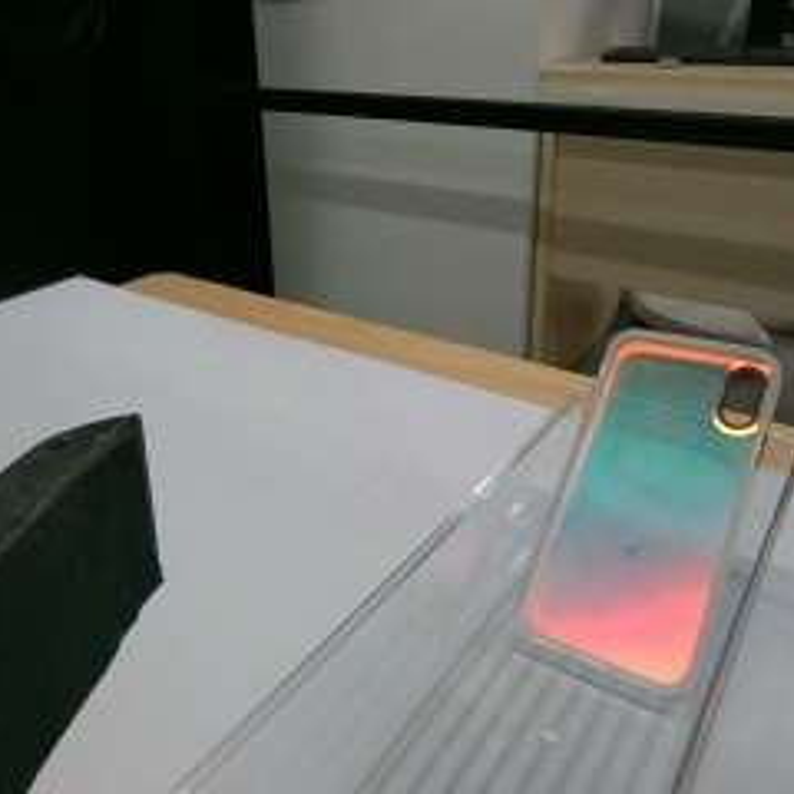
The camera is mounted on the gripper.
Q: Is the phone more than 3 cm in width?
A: Yes
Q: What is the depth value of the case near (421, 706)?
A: 26.8 cm
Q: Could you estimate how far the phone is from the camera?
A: 29.0 cm
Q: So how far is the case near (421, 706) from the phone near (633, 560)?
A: 10.1 cm
